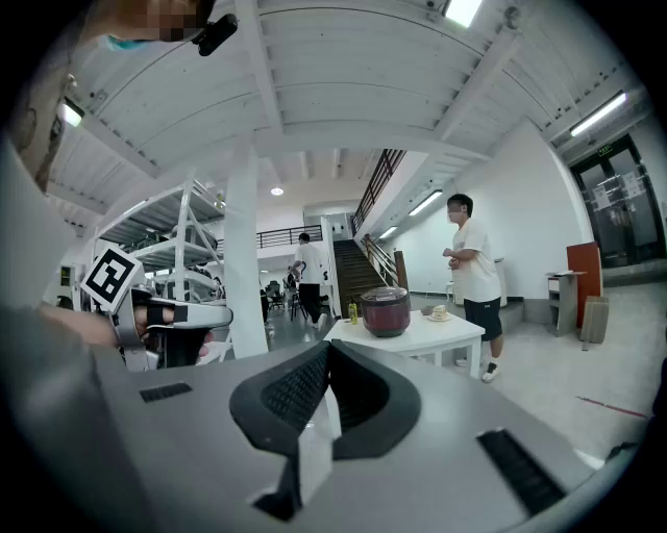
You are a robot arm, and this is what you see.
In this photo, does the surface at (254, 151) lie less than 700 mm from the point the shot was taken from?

No

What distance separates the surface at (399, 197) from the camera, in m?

3.02 m

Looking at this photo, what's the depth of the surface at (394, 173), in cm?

279 cm

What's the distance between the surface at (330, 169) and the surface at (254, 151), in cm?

655 cm

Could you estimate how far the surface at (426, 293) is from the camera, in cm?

422 cm

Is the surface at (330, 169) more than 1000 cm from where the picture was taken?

No

